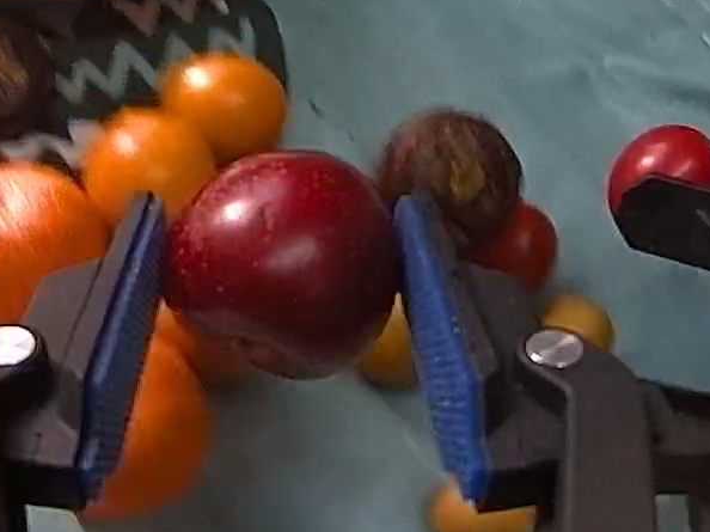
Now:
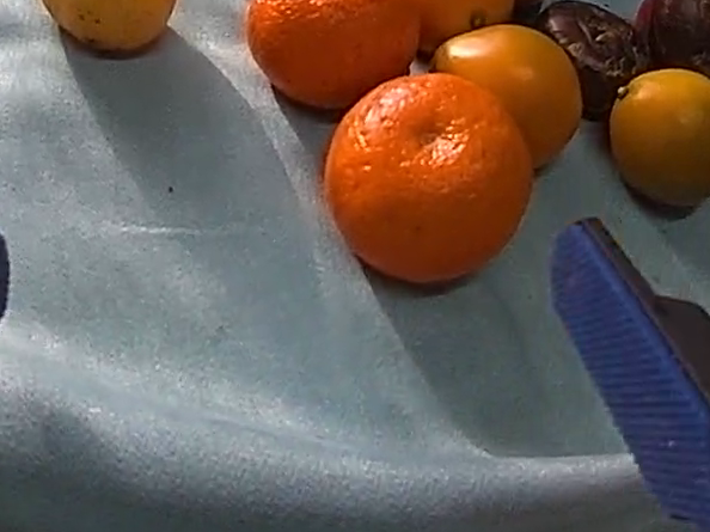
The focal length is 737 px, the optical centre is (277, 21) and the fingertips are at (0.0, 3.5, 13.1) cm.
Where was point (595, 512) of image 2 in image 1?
out of view
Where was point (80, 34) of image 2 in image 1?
out of view
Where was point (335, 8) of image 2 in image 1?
[5, 250]
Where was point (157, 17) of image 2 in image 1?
out of view
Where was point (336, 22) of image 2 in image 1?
[7, 264]
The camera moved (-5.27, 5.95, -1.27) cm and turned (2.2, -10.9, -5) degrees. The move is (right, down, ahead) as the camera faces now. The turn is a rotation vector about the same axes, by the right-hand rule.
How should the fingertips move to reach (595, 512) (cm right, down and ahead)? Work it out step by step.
Match in image 1: out of view, so can't triangulate
Depth ≈ 11.6 cm
Right of the camera ≈ 6.6 cm
Down from the camera ≈ 10.1 cm
From the fingertips = (right, down, depth) - fingertips = (6.6, 10.1, 11.6) - (0.0, 3.5, 13.1) = (6.6, 6.6, -1.5) cm
Between the fingers? no
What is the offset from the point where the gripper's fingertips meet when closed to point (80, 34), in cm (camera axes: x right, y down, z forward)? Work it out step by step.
Match in image 1: out of view, so can't triangulate
Depth ≈ 18.7 cm
Right of the camera = (x - centre x) · depth / focal length = (80 - 277) · 18.7 / 737 = -5.0 cm
Down from the camera = (y - centre y) · depth / focal length = (34 - 21) · 18.7 / 737 = 0.3 cm
From the fingertips = (right, down, depth) - fingertips = (-5.0, 0.3, 18.7) - (0.0, 3.5, 13.1) = (-5.0, -3.2, 5.6) cm
Between the fingers? no
